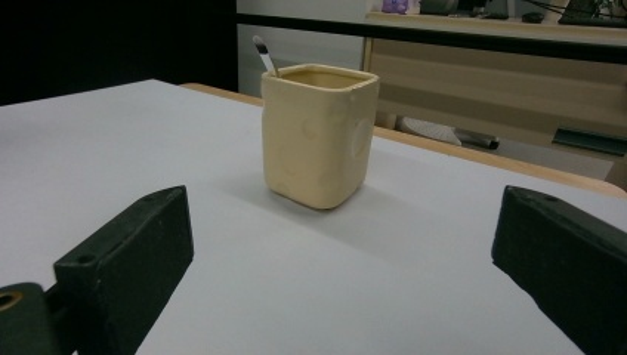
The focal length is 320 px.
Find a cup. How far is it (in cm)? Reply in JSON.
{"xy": [318, 135], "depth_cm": 24.3}
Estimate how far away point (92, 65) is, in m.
1.09
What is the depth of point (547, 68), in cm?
114.2
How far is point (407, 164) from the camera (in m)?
0.38
